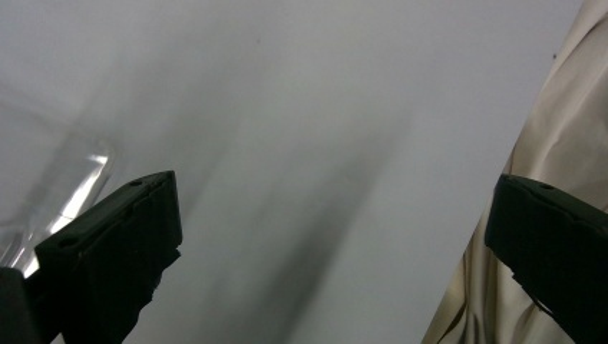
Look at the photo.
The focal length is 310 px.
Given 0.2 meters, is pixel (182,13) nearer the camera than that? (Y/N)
Y

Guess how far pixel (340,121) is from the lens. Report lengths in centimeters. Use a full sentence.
From the viewpoint of this photo, pixel (340,121) is 16.2 centimeters away.

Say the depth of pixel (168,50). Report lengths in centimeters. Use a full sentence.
Along the camera's viewing axis, pixel (168,50) is 15.2 centimeters out.

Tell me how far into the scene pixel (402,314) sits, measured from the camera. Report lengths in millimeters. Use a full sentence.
Seen from the camera, pixel (402,314) lies at a depth of 162 millimeters.

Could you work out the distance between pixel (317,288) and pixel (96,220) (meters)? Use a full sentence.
A string stretched from pixel (317,288) to pixel (96,220) would measure 0.116 meters.

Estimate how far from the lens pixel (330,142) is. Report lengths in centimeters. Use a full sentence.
The distance from the camera to pixel (330,142) is 16.1 centimeters.

